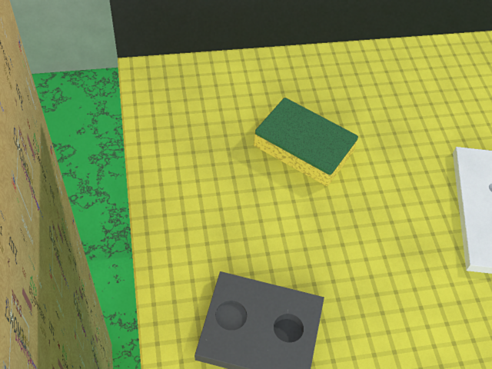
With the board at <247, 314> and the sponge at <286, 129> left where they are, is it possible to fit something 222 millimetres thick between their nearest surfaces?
No.
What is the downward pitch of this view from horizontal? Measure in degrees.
55
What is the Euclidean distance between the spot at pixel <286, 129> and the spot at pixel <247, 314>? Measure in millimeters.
210
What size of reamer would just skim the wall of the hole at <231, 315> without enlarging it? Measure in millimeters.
28
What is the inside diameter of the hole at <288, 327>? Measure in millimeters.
27
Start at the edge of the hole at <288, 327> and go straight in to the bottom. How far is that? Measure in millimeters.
12
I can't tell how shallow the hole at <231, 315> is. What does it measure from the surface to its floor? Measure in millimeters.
4
